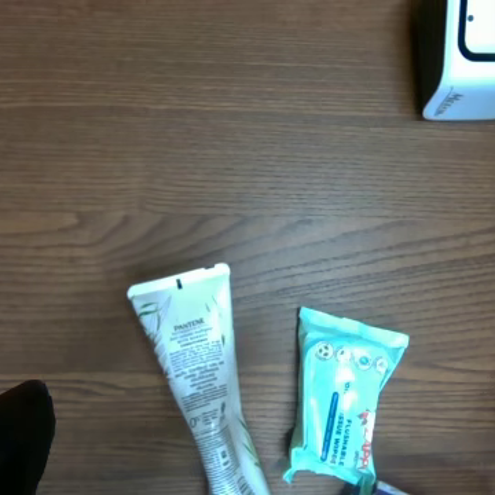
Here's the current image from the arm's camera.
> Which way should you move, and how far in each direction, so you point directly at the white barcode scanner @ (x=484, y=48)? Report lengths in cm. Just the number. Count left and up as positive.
-15.6, 6.1
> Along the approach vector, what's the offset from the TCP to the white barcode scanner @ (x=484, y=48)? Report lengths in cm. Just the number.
29.9
